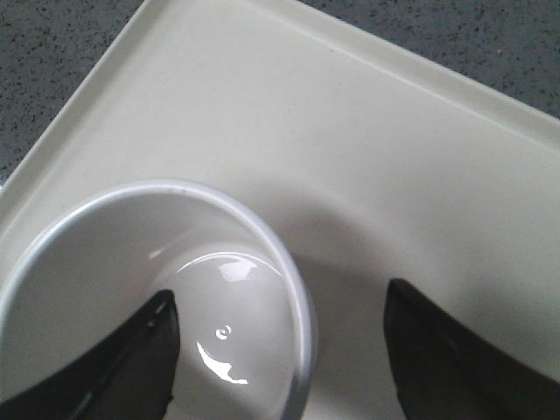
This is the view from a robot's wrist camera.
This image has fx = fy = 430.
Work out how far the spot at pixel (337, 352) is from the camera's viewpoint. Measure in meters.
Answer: Estimated at 0.191 m.
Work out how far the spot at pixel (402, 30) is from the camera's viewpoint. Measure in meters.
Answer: Estimated at 0.227 m.
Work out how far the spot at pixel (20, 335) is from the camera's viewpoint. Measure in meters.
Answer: Estimated at 0.128 m.
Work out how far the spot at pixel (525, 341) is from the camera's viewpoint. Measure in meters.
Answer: Estimated at 0.180 m.
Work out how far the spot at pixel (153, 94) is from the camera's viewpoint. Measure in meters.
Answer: Estimated at 0.238 m.
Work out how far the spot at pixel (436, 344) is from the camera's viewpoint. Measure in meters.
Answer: Estimated at 0.083 m.
